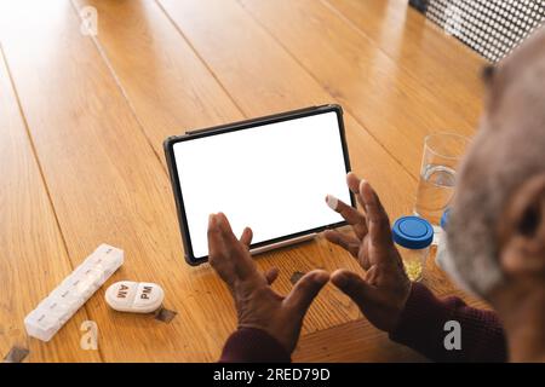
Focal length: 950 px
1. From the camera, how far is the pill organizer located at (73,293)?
112.4 centimeters from the camera.
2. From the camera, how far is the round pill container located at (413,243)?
112.0 centimeters from the camera.
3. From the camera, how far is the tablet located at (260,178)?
117.6 centimeters from the camera.
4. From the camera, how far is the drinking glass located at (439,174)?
126.6 centimeters from the camera.
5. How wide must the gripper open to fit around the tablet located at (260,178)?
Probably around 21.9 centimeters.
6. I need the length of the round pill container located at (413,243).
My estimate is 7.5 centimeters.
